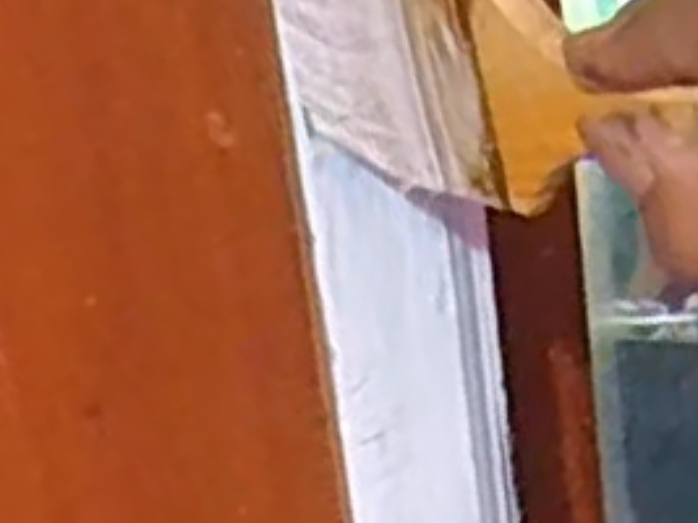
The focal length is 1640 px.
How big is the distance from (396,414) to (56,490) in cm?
8.8

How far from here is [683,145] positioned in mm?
300

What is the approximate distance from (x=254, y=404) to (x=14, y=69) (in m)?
0.104

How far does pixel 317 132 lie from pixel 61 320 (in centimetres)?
7.6

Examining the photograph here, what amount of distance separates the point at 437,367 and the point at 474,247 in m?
0.033

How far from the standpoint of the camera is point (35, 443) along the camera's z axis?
1.364 feet

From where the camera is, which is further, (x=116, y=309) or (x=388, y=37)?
(x=116, y=309)

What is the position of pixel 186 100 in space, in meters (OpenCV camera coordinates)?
(-0.038, -0.038, 0.397)

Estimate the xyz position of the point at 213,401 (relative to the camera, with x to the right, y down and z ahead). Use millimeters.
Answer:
(-34, 36, 423)

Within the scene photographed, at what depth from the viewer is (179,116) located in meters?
0.397

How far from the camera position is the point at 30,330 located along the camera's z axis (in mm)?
404

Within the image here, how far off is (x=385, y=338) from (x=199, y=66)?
0.087 m

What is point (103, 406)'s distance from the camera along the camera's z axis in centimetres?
41.5

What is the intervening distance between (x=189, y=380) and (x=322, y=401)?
0.116 feet

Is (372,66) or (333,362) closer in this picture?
(372,66)

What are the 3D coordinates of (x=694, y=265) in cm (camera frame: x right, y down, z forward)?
(6.3, 0.1, 29.8)

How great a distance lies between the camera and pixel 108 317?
0.408 meters

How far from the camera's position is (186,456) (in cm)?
42.7

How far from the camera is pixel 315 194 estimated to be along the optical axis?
415 mm

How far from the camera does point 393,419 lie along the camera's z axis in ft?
1.437
